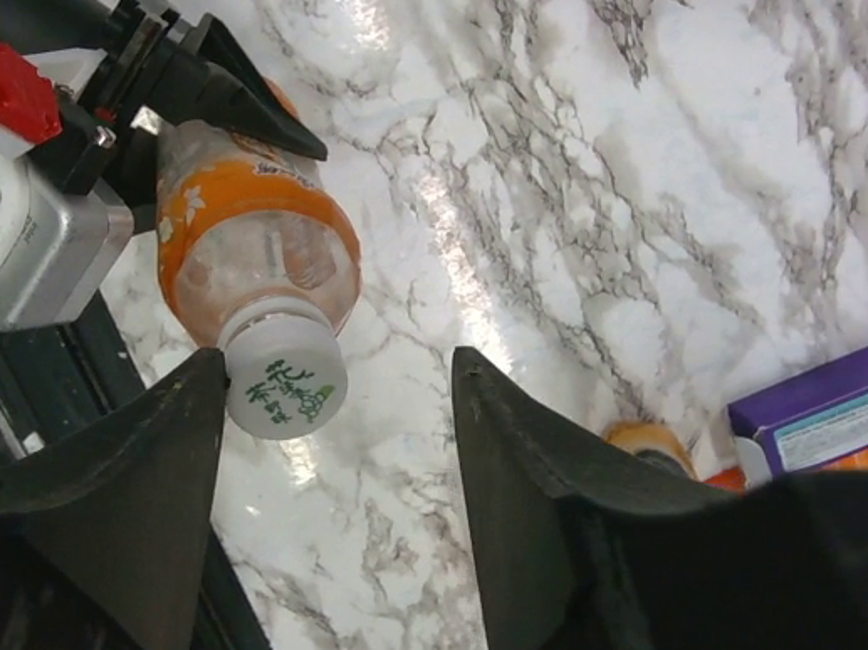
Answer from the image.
L/R offset to the purple box located at (x=823, y=415) from the tips (inches)? No need to be exact. Answer in a sentence.
The horizontal offset in the image from the tool tip to the purple box located at (x=823, y=415) is 13 in right.

Tell me which way, left or right, the TCP should go for the white cap located at (x=286, y=361). Answer in a sentence.
To line up with the white cap located at (x=286, y=361), the gripper must shift left.

Along the gripper's pointing direction, how far is the fingertip plane from the purple box located at (x=823, y=415) (inches)? No need to be exact. Answer in a sentence.
The gripper's remaining advance to be level with the purple box located at (x=823, y=415) is 5 in.

